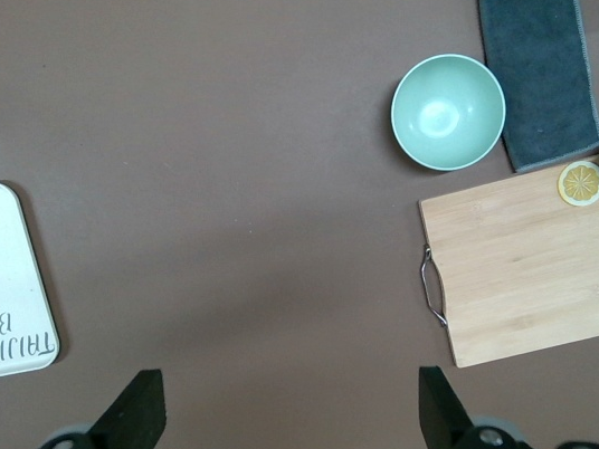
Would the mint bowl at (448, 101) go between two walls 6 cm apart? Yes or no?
No

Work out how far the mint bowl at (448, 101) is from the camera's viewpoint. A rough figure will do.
Its depth is about 54 cm.

